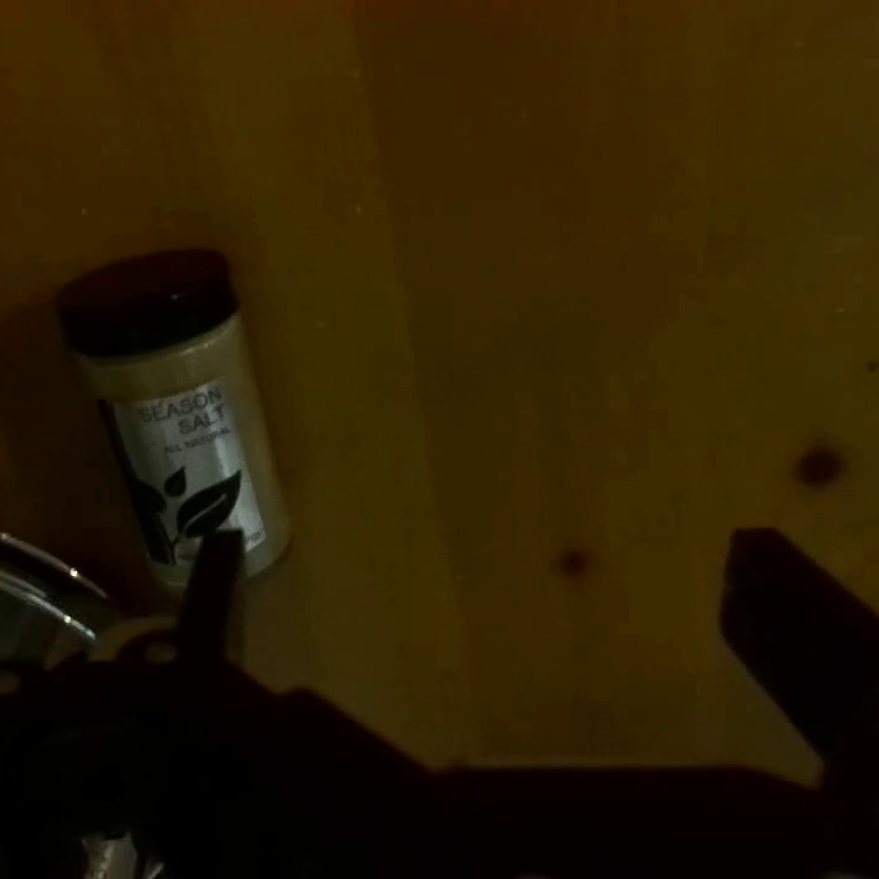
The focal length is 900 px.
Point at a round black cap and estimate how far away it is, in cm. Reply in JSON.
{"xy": [150, 300], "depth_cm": 21.9}
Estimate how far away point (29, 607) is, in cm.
28.8
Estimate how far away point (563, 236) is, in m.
0.235
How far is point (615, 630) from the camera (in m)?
0.295
